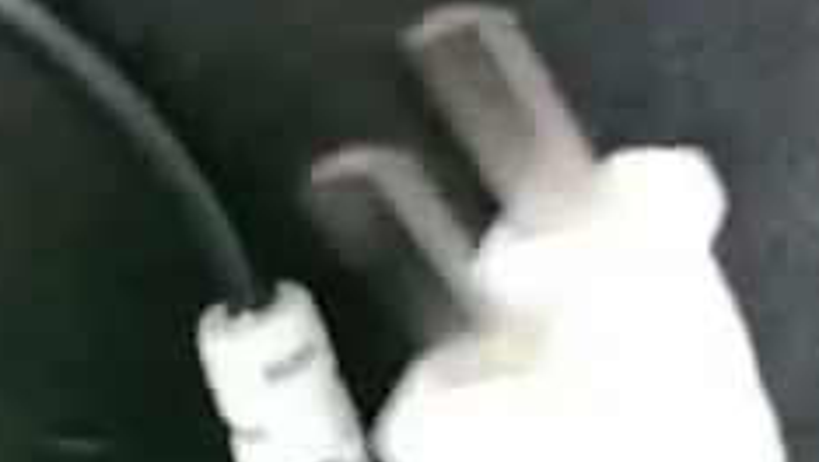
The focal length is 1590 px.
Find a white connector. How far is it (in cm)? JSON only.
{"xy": [600, 418], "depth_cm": 10.6}
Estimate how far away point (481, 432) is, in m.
0.105
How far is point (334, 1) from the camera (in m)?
0.106
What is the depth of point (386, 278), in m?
0.107
